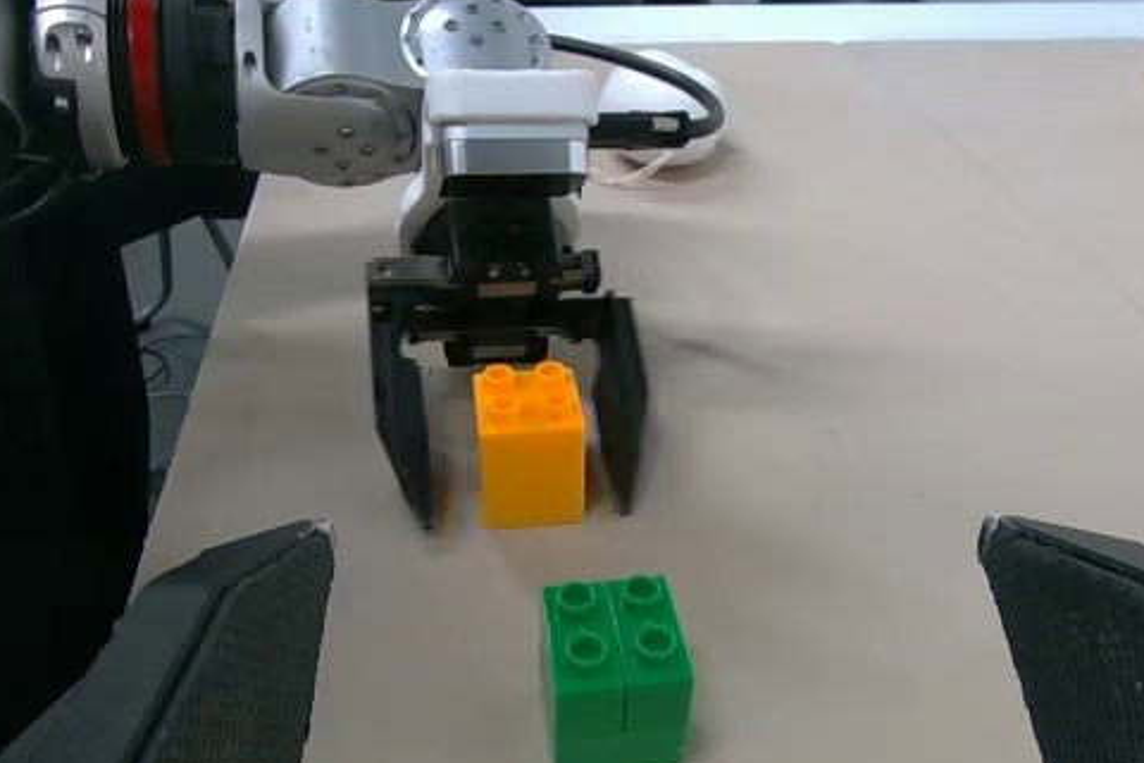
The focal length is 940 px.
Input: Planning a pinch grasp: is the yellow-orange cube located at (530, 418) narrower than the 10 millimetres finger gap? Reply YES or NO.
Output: NO
